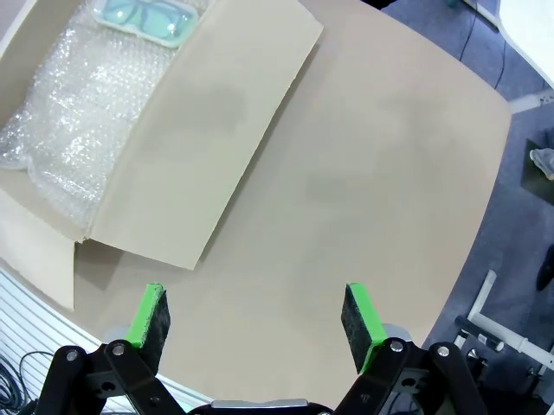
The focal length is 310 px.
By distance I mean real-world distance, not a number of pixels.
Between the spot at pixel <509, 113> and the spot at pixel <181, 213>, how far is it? Around 51.1 cm
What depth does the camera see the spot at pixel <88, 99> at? Around 34.5 cm
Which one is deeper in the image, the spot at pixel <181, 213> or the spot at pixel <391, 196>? The spot at pixel <391, 196>
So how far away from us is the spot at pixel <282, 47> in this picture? Around 32.1 cm
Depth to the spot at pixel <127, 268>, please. Around 36.6 cm
